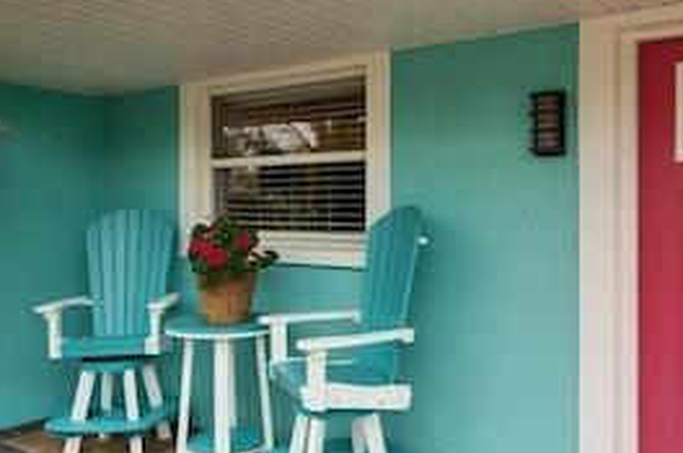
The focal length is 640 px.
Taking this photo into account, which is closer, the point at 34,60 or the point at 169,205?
the point at 34,60

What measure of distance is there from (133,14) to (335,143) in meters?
1.33

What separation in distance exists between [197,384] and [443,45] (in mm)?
2625

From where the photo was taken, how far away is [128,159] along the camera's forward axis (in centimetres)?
472

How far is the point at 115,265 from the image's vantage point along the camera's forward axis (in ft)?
13.9

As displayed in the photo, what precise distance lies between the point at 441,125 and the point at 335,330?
1.29 metres

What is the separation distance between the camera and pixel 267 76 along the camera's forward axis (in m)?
3.92

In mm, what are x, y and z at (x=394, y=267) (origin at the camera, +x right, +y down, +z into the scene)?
(273, 187, 3094)

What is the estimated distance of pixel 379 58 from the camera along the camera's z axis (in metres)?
3.40

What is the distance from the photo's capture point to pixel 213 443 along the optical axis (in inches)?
138

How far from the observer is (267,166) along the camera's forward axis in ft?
13.5

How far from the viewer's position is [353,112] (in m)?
3.69

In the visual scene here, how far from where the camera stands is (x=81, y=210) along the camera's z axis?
474cm

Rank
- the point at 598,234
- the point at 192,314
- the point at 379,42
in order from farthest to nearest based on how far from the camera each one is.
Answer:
the point at 192,314 > the point at 379,42 > the point at 598,234

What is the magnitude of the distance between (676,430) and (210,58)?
3008 mm

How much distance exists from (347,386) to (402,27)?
163cm

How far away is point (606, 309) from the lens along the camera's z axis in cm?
269

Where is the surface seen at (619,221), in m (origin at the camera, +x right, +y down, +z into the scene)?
(1.22, -0.03, 2.67)

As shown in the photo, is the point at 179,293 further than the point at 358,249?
Yes

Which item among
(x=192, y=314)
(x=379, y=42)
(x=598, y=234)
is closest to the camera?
(x=598, y=234)

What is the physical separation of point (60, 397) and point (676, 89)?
428cm

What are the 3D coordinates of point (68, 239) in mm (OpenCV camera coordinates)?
(-1817, 64, 4651)
